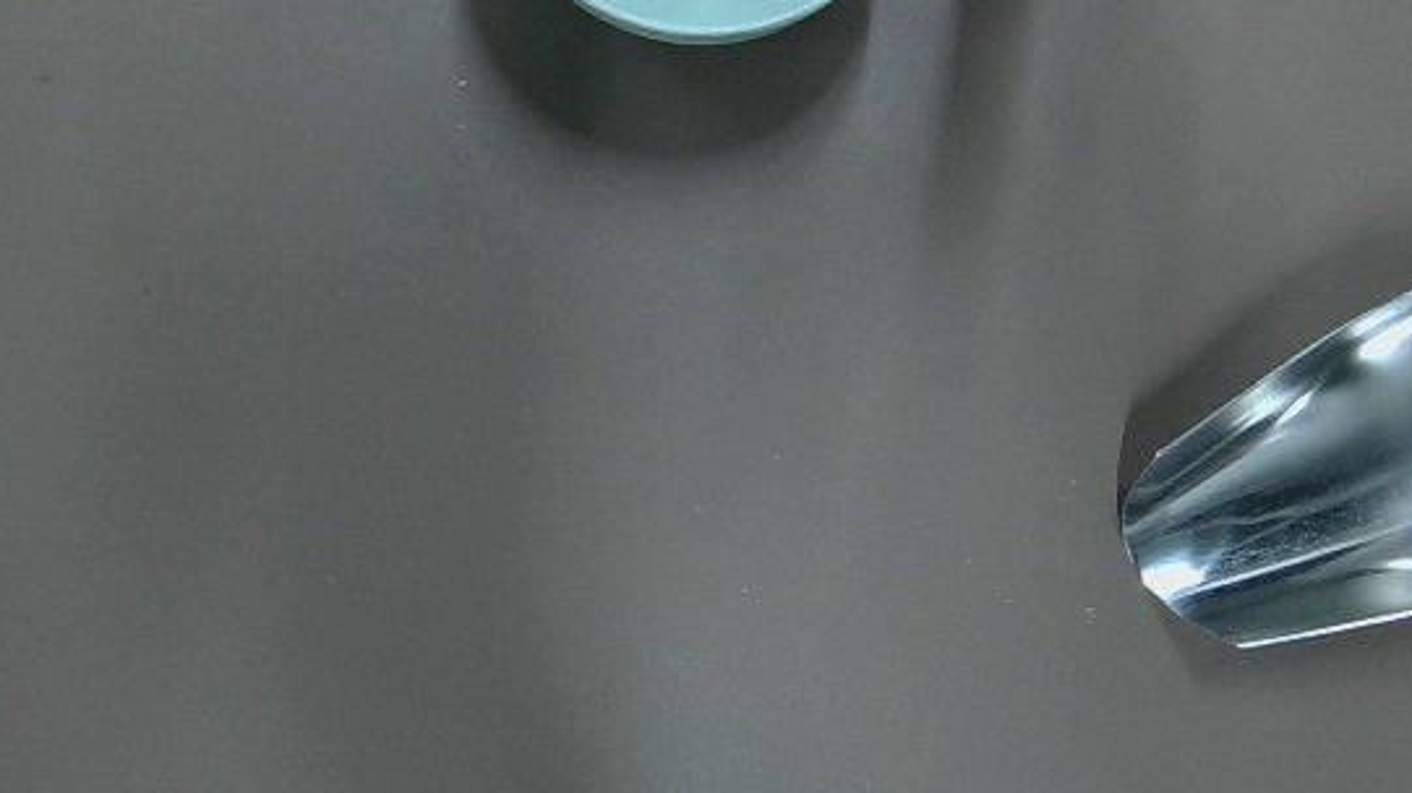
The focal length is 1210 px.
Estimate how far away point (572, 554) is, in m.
0.39
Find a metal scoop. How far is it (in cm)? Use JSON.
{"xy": [1374, 486], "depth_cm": 38.9}
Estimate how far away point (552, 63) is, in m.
0.40
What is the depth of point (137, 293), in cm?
38.5
